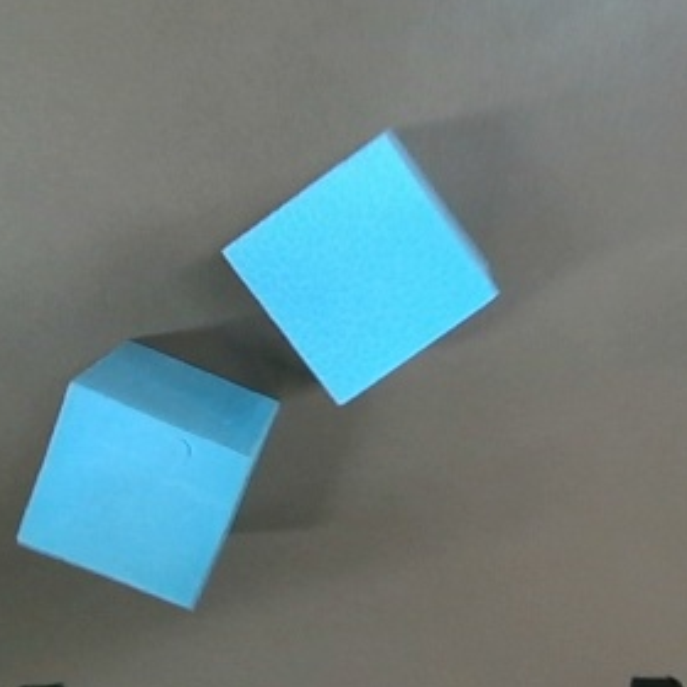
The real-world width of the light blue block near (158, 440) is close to 61 millimetres.
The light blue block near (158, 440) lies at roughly 299 millimetres from the camera.
